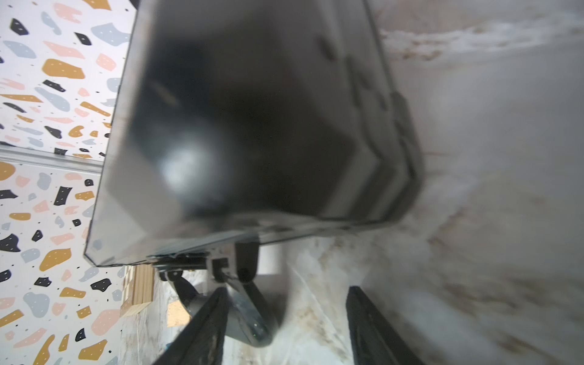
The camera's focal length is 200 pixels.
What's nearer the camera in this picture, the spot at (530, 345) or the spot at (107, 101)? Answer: the spot at (530, 345)
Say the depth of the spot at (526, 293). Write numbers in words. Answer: six centimetres
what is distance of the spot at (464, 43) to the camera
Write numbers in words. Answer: nine centimetres
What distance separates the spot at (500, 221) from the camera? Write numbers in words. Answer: seven centimetres
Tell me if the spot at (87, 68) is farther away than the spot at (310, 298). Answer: yep
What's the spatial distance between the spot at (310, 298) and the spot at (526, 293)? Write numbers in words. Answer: nine centimetres
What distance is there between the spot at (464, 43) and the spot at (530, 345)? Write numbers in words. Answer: ten centimetres
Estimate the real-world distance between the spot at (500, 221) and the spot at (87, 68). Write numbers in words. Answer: fifty-six centimetres
